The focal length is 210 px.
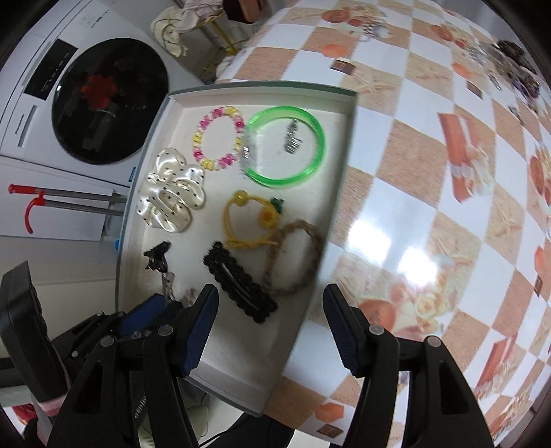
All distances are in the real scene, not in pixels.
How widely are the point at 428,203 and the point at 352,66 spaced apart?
165 millimetres

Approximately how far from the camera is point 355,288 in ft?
0.52

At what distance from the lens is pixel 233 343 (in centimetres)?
18.6

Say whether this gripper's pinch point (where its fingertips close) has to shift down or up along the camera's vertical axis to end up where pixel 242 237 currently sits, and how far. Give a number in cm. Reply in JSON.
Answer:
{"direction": "up", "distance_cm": 3.4}

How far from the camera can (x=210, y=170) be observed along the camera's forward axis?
7.74 inches

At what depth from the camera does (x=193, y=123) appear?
21.4 cm

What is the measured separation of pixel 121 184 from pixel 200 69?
0.81 metres

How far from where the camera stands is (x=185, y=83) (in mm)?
713

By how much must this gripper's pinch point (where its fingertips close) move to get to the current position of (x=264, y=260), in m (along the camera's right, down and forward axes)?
(-0.005, -0.015, 0.049)

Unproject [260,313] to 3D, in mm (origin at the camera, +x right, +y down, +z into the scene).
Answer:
(-8, 66, 172)

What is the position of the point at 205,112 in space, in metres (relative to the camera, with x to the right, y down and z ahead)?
(-0.076, -0.143, 0.211)

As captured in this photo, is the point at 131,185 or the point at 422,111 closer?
the point at 422,111

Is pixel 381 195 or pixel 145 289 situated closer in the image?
pixel 381 195

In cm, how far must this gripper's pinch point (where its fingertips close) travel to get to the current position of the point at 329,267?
6.2

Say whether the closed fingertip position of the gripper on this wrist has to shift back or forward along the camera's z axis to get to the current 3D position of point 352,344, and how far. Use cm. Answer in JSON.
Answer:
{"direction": "back", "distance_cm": 5.6}

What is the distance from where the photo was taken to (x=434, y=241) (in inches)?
5.46

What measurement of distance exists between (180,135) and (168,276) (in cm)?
16.6

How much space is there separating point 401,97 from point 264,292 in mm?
232

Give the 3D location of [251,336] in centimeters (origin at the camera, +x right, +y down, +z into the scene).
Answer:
(-1.7, 9.4, 18.1)

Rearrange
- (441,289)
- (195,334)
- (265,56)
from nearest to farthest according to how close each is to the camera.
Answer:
(195,334) < (441,289) < (265,56)

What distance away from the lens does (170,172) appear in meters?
0.19

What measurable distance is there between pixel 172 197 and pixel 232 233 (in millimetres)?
63

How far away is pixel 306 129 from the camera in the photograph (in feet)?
0.56

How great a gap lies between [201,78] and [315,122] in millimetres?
1217

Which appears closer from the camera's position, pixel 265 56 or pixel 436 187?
pixel 436 187

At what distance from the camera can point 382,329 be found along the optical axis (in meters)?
0.07

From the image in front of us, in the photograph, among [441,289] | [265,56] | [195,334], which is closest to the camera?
[195,334]
